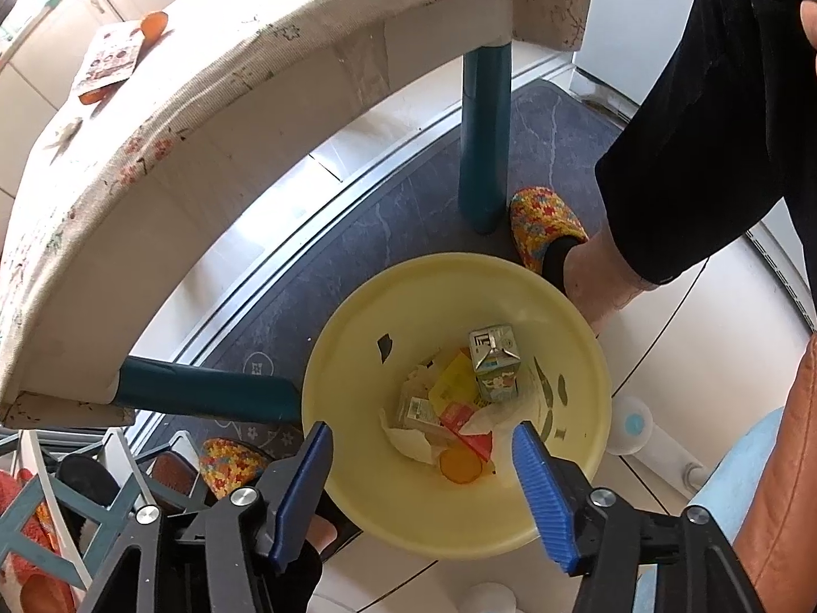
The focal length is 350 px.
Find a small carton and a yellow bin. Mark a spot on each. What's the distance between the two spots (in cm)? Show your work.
Small carton: at (494, 364), depth ≈ 32.1 cm
Yellow bin: at (366, 367), depth ≈ 33.2 cm
Difference across the image ≈ 12.0 cm
Depth difference = 33.2 − 32.1 = 1.1 cm
Distance = √(difference across the image² + depth difference²) = √(12.0² + 1.1²) = 12.1 cm
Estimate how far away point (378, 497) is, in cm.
26.0
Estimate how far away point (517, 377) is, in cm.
40.1
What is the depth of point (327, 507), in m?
0.407
